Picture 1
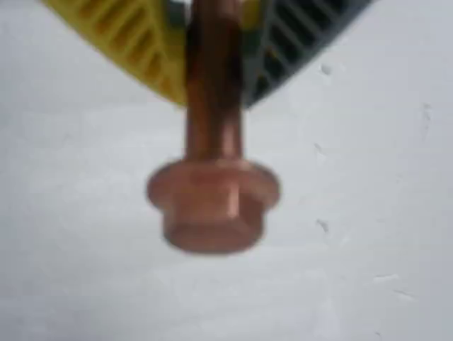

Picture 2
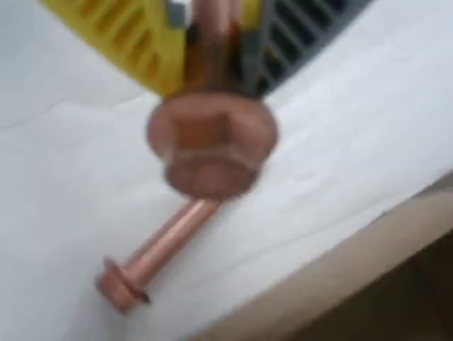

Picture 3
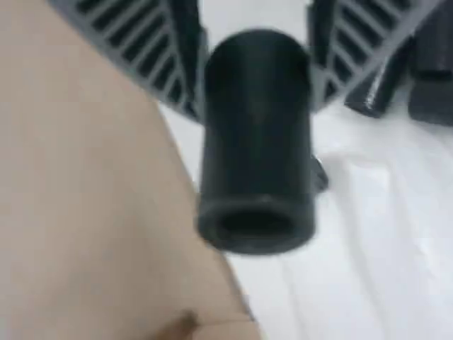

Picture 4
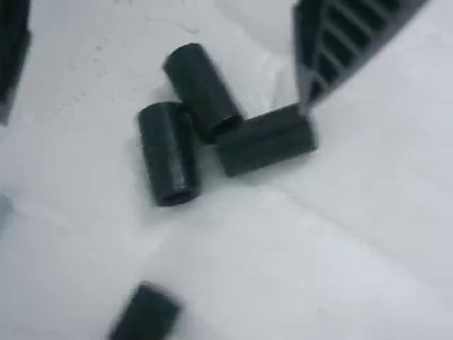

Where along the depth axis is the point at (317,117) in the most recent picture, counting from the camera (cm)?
20.3 cm.
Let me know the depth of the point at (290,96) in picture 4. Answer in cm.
21.4 cm.
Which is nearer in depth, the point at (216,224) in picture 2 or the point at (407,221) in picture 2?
The point at (407,221) in picture 2.
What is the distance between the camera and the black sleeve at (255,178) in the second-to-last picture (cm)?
8.2 cm.
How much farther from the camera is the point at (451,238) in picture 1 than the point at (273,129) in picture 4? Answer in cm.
3.7 cm.
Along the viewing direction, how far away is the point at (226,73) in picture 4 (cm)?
21.6 cm.
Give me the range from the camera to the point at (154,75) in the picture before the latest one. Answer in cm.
8.6 cm.
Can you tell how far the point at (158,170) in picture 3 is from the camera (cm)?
27.5 cm.
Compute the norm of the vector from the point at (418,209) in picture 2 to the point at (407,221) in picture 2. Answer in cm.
1.0 cm.
